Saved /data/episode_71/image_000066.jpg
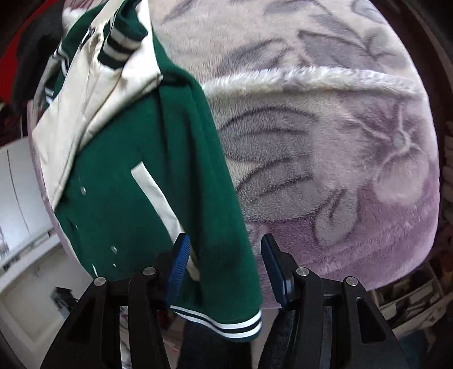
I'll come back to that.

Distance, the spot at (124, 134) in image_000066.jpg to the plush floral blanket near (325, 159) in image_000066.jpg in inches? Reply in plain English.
It comes to 11.5 in.

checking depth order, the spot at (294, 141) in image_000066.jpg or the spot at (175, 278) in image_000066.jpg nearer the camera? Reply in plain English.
The spot at (175, 278) in image_000066.jpg is nearer.

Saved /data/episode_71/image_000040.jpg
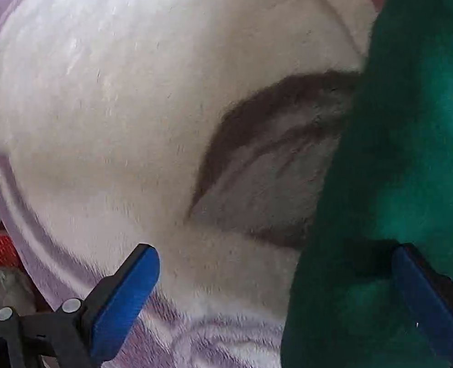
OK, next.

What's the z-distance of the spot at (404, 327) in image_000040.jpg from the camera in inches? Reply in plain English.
It's about 3.6 in away.

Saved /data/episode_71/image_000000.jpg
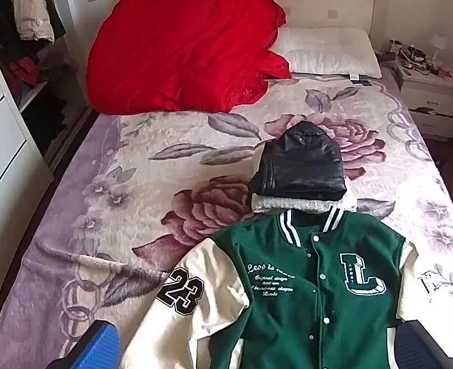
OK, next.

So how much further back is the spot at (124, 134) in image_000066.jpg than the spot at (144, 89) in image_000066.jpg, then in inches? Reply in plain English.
That's about 1.3 in.

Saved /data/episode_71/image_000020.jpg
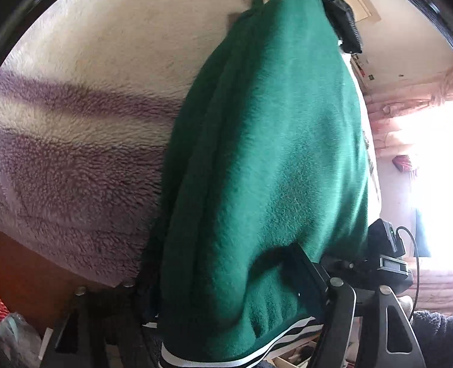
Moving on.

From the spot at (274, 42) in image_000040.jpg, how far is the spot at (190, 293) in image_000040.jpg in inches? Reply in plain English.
Around 6.6 in.

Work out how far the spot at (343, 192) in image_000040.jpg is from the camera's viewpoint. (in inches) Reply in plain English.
Roughly 4.3 in from the viewpoint.

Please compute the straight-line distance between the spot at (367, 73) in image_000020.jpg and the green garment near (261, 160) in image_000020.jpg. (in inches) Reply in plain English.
My estimate is 78.7 in.

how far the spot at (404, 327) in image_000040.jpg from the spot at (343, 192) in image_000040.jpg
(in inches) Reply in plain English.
approx 2.6 in

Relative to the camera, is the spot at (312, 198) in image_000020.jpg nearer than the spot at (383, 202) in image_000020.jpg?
yes

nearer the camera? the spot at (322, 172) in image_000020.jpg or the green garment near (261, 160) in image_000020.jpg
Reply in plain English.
The green garment near (261, 160) in image_000020.jpg, by the look of it.

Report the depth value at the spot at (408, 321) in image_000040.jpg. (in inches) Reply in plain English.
It's 3.6 in away.

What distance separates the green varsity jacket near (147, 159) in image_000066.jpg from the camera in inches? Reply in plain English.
Estimated at 8.5 in.

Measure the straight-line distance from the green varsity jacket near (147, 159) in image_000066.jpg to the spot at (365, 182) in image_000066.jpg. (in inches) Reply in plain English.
It's about 12.4 in.

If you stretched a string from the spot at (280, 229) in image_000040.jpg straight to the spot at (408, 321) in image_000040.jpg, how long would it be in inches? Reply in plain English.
Somewhere around 3.4 in.

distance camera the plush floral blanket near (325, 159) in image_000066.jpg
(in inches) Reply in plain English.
About 8.2 in from the camera.

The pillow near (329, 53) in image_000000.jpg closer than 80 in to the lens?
yes

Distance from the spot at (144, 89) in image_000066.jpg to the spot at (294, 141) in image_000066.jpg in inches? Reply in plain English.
Roughly 8.6 in in a straight line.

